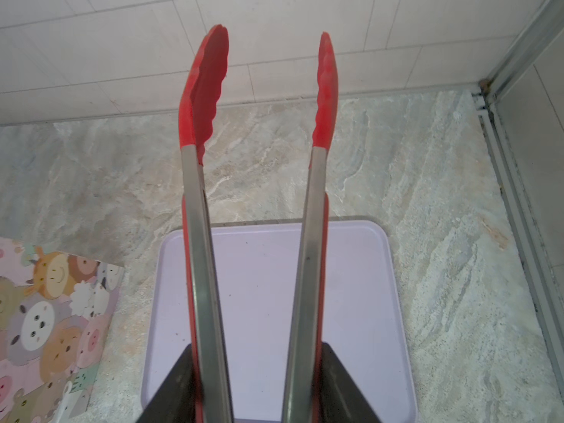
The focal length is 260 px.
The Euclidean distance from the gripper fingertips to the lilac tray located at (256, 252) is 13 in.
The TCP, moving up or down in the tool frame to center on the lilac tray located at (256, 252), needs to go 7 in down.
